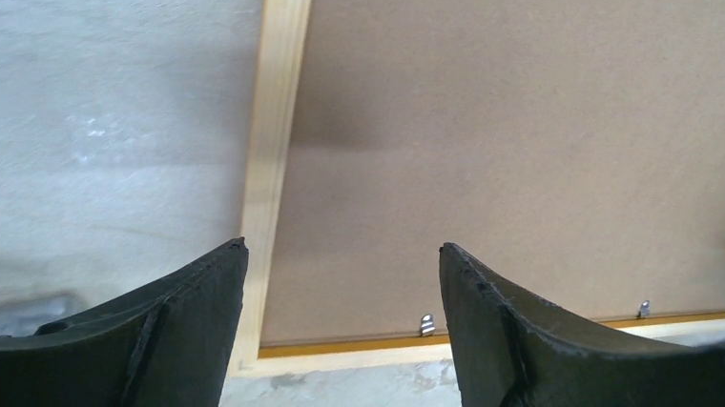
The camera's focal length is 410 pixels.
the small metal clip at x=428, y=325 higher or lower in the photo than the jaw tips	lower
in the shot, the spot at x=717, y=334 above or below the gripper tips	below
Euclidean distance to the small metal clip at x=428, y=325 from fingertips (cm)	14.6
